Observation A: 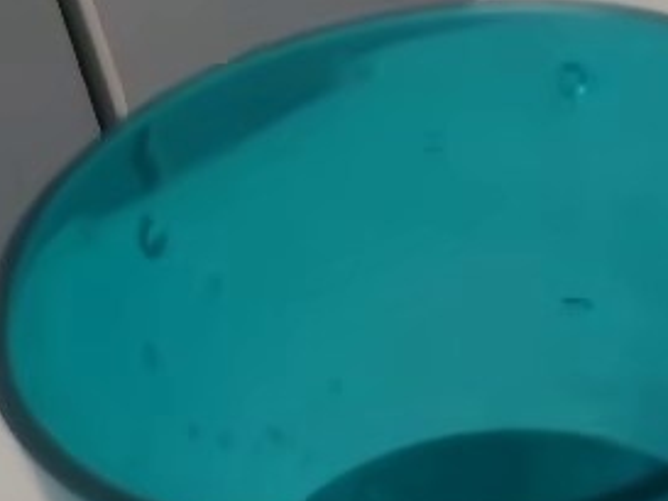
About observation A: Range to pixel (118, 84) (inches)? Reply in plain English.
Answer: Depth: 17.7 inches.
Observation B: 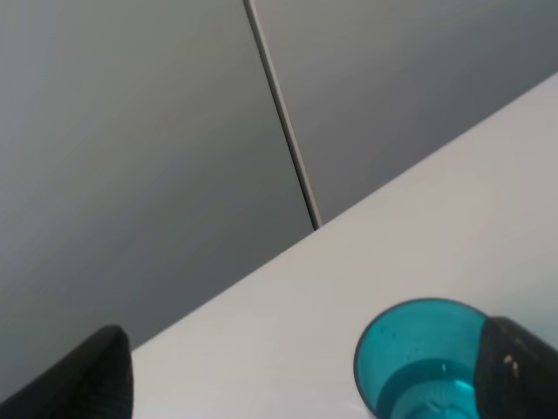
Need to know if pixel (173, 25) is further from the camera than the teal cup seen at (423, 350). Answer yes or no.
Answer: yes
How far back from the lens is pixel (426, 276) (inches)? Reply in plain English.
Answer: I'd say 14.3 inches.
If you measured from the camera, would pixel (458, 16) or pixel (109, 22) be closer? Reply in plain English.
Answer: Pixel (109, 22) is closer.
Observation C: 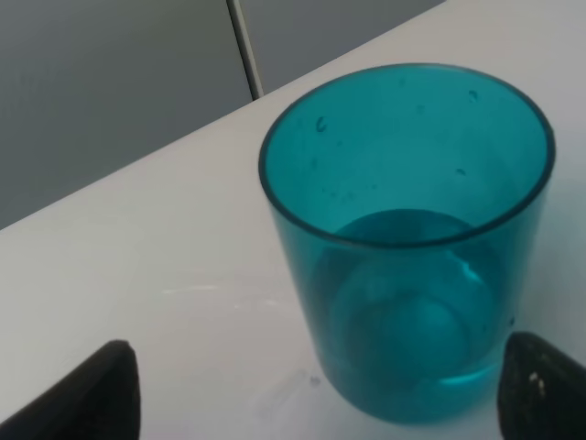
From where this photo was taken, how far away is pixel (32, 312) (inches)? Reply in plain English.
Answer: The camera is 8.8 inches from pixel (32, 312).
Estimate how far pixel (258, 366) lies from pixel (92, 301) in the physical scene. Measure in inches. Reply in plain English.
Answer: It's about 3.0 inches.
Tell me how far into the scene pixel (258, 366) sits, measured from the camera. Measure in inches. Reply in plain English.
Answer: Depth: 7.6 inches.
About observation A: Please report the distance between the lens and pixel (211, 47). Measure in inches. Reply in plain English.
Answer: Maybe 17.9 inches.
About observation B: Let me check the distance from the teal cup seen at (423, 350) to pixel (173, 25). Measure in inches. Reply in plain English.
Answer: roughly 11.8 inches
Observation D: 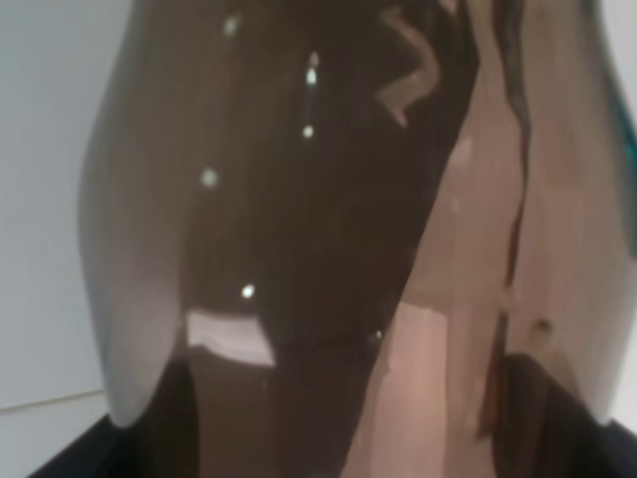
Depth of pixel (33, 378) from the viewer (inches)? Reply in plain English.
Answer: Close to 15.4 inches.
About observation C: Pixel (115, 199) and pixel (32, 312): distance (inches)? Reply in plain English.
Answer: About 2.6 inches.
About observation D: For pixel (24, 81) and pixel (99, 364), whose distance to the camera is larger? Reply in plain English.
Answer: That would be pixel (99, 364).
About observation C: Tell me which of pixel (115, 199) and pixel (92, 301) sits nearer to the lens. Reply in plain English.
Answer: Pixel (92, 301), it seems.
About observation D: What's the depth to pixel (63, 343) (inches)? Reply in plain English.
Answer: It's roughly 15.4 inches from the lens.
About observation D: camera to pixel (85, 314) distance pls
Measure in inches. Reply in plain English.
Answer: 15.3 inches, roughly.
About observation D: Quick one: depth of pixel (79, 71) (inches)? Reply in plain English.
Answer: About 12.4 inches from the camera.
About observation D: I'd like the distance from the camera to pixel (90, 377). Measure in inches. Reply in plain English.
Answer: Approximately 16.4 inches.
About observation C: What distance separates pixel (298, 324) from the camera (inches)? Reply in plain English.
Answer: The depth is 8.0 inches.
